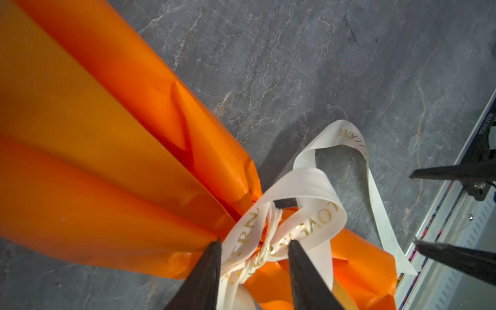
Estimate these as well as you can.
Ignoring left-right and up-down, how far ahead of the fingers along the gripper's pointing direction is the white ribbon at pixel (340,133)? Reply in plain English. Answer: Ignoring sideways offset, the white ribbon at pixel (340,133) is ahead of the fingertips along the gripper's pointing direction by 4.6 inches.
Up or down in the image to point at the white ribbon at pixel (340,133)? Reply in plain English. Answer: To aim directly at the white ribbon at pixel (340,133), the end effector must shift, in its own camera frame, up.
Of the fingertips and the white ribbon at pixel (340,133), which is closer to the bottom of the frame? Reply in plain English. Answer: The fingertips are closer to the bottom edge than the white ribbon at pixel (340,133).
